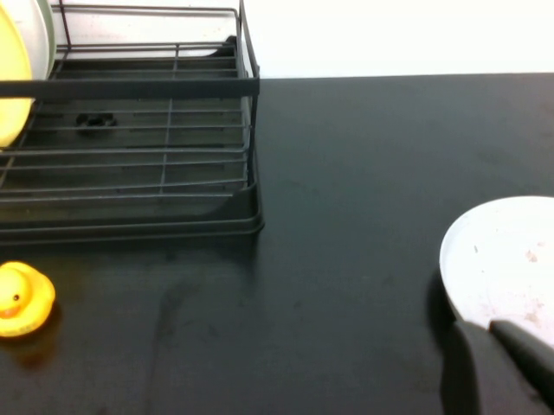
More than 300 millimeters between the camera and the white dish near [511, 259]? yes
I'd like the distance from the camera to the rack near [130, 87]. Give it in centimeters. approx. 35.6 centimeters
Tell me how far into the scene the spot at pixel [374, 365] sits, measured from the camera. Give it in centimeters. approx. 35.6 centimeters
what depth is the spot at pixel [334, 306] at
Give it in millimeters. approx. 390 millimeters
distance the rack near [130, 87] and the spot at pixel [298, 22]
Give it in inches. approx. 14.7 inches
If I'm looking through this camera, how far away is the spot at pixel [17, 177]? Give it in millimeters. approx. 473 millimeters
